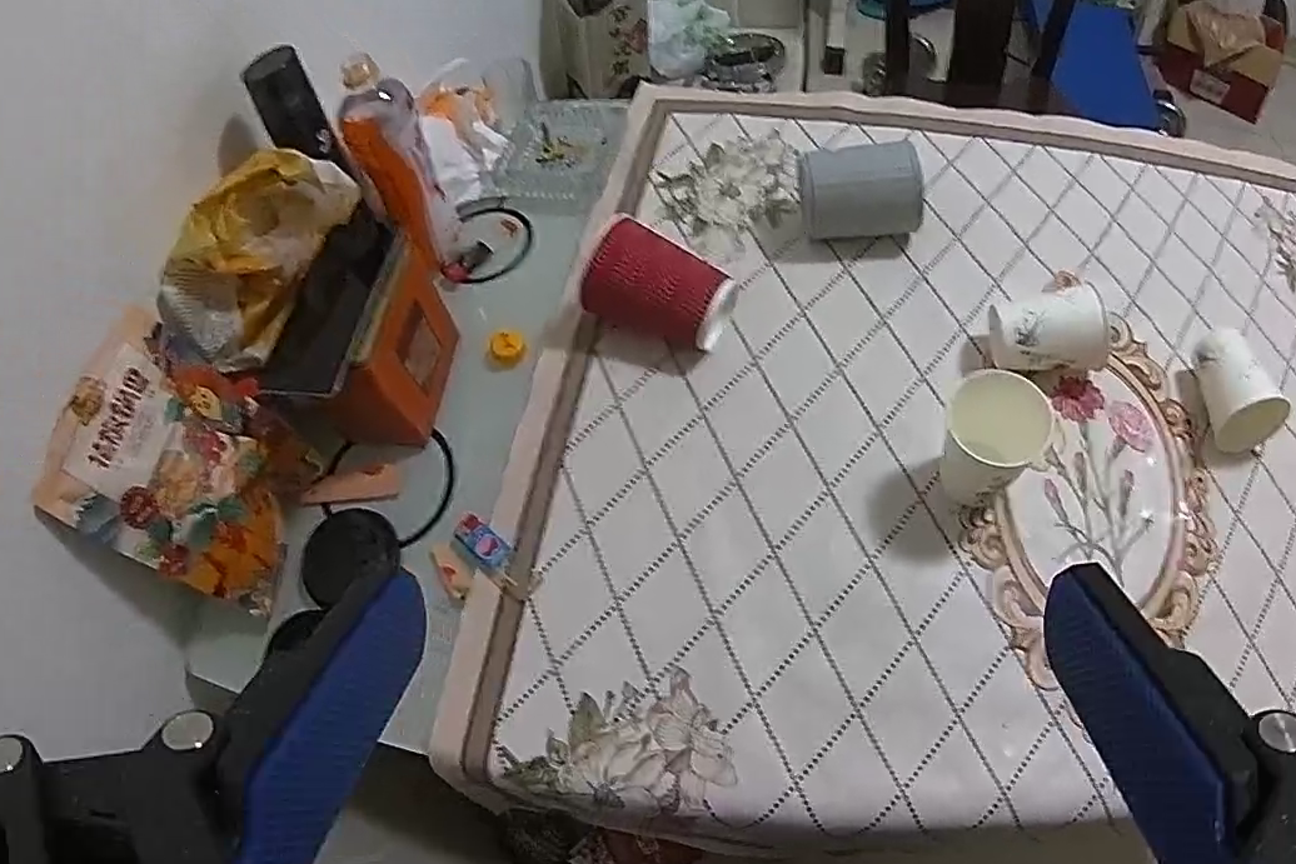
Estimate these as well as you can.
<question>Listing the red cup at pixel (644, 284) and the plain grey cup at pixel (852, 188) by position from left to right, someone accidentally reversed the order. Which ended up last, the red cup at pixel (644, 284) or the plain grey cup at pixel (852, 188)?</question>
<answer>the red cup</answer>
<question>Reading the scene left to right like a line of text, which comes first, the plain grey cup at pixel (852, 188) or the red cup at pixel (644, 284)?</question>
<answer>the red cup</answer>
